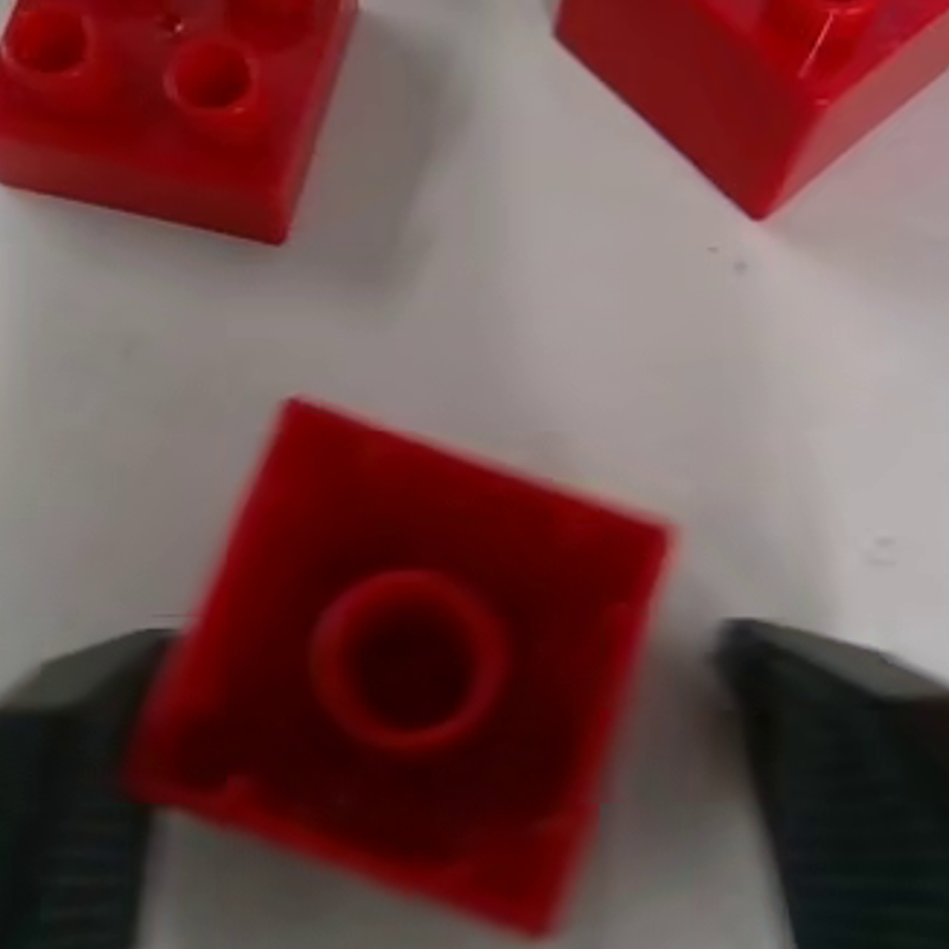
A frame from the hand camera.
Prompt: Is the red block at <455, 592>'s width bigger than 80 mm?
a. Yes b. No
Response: b.

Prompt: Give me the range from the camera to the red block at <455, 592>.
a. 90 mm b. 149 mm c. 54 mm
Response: a.

